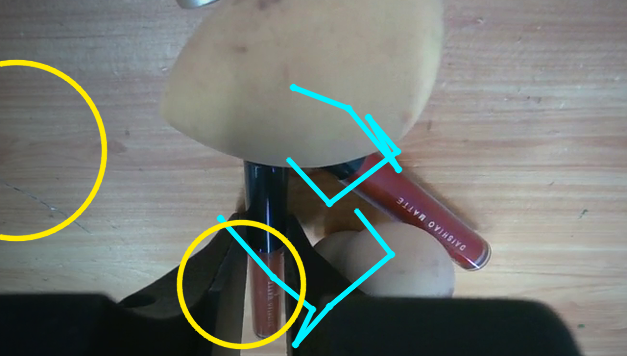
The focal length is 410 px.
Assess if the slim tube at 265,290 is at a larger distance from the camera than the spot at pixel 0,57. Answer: Yes.
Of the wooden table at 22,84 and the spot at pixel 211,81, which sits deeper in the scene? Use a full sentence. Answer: Of the two, the wooden table at 22,84 and the spot at pixel 211,81, the farther is the wooden table at 22,84.
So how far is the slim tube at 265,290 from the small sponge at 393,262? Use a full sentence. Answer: The slim tube at 265,290 and the small sponge at 393,262 sit about 5.5cm from each other.
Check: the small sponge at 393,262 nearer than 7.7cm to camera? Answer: No.
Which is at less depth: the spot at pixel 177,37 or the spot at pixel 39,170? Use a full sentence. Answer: Comparing the spot at pixel 177,37 with the spot at pixel 39,170, the nearer to the camera is the spot at pixel 177,37.
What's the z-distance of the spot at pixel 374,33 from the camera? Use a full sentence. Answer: The spot at pixel 374,33 is at a depth of 6.5cm.
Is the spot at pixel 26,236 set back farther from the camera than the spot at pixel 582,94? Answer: Yes.
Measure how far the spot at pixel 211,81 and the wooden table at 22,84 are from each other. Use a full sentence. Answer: Taking depth into account, the spot at pixel 211,81 and the wooden table at 22,84 are 8.0cm apart.
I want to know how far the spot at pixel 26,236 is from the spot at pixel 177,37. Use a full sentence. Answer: The Euclidean distance from the spot at pixel 26,236 to the spot at pixel 177,37 measures 11.2cm.
